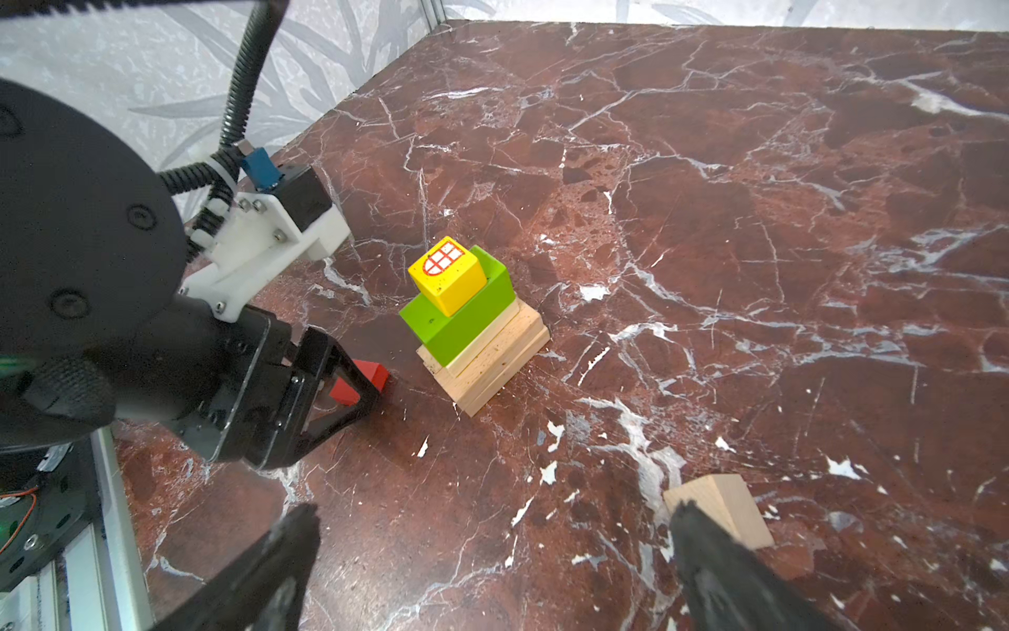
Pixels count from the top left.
Query: Planning a pinch grasp on the yellow cube at (446,272): how wide is it? Answer in m. Just the number.
Result: 0.032
Query: How much is the distance from the small plain wood cube at (720,491) to the green bar at (446,336)? Answer in m. Just the number.
Result: 0.150
